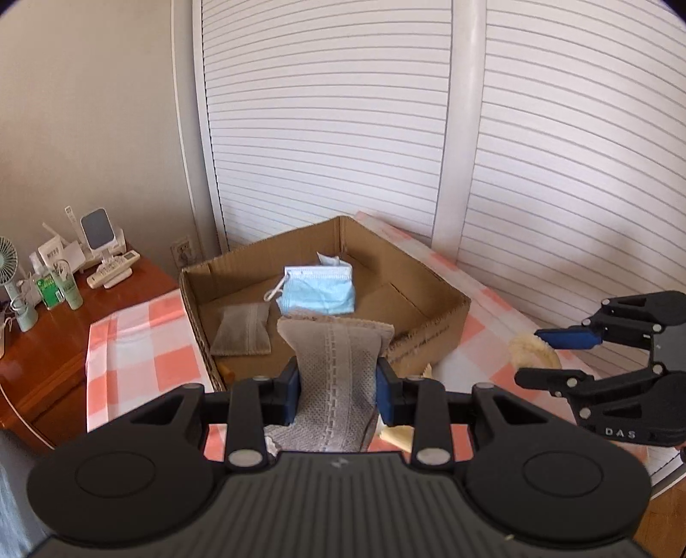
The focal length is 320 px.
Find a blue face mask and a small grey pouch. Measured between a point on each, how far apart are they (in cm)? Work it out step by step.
Blue face mask: pixel (319, 292), depth ≈ 37.4 cm
Small grey pouch: pixel (242, 329), depth ≈ 34.1 cm
Difference in the image plane ≈ 9.3 cm
Depth difference = 37.4 - 34.1 = 3.3 cm
Distance = √(difference in the image plane² + depth difference²) = √(9.3² + 3.3²) = 9.9 cm
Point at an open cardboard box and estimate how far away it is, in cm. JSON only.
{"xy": [433, 331], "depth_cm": 28.4}
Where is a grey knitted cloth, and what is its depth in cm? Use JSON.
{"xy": [335, 368], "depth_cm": 13.4}
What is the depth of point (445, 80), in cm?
40.9
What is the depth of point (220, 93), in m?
0.71
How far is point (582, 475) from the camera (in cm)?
4.2
